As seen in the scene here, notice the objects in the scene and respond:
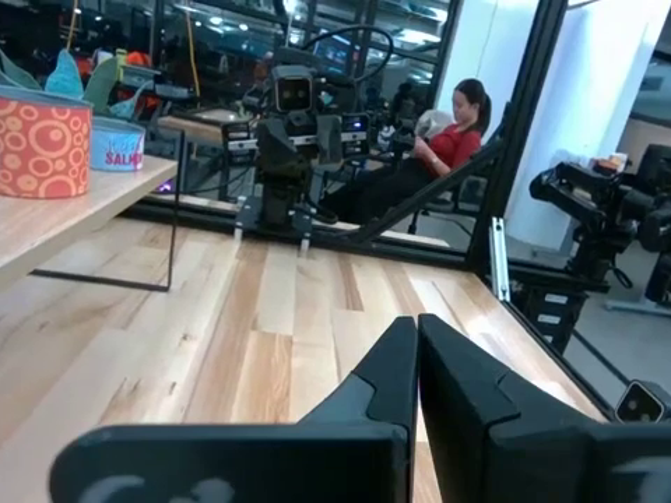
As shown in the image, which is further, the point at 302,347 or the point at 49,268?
the point at 49,268

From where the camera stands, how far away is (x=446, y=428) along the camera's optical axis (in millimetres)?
77

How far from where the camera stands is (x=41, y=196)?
29.0 centimetres

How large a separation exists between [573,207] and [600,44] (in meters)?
3.146

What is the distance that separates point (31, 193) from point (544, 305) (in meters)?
0.781

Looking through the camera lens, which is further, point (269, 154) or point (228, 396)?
point (269, 154)

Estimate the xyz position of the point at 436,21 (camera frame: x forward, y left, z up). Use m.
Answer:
(3.275, -0.749, 1.688)

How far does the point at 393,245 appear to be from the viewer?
805 millimetres

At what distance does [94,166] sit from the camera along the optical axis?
382 millimetres

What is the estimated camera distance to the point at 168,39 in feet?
10.039

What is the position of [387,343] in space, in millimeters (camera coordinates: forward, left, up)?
(86, -10, -18)

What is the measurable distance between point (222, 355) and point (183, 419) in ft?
0.293

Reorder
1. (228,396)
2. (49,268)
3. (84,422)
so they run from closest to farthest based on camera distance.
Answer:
(84,422)
(228,396)
(49,268)

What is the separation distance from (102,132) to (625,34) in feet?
12.324

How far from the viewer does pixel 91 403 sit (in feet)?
1.113

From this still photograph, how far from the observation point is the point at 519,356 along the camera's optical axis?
1.717ft

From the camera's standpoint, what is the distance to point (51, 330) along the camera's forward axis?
415 mm
